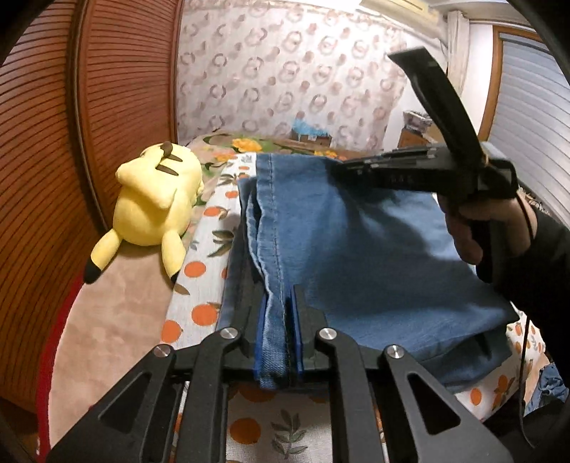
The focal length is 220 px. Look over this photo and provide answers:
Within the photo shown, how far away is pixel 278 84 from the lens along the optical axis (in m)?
1.644

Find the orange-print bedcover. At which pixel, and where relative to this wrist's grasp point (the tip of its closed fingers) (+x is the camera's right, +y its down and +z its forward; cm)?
(210,249), offset (-6.8, -2.4, 8.5)

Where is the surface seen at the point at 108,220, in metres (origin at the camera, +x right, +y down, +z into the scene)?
(-0.576, -0.062, 0.586)

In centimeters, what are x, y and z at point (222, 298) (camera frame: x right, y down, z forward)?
(-4.4, 4.7, 16.5)

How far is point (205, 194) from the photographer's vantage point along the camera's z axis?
2.370ft

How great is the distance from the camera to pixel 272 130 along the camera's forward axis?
6.329ft

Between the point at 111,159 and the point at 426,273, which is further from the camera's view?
the point at 111,159

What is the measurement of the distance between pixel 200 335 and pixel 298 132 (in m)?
1.979

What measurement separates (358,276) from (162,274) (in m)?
0.455

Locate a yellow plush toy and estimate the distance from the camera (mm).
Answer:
(153, 203), 441 mm

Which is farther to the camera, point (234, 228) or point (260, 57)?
point (260, 57)

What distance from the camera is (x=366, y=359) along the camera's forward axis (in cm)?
6.6

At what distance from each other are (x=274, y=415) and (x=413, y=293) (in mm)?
129

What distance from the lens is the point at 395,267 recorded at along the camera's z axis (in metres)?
0.151

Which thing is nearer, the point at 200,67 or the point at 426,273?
the point at 426,273

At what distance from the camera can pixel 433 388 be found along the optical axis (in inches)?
1.72

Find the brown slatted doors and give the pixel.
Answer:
(71, 124)

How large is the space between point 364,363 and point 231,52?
2191 millimetres

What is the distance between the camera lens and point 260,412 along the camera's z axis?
0.364 feet

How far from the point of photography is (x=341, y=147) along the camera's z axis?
2039mm
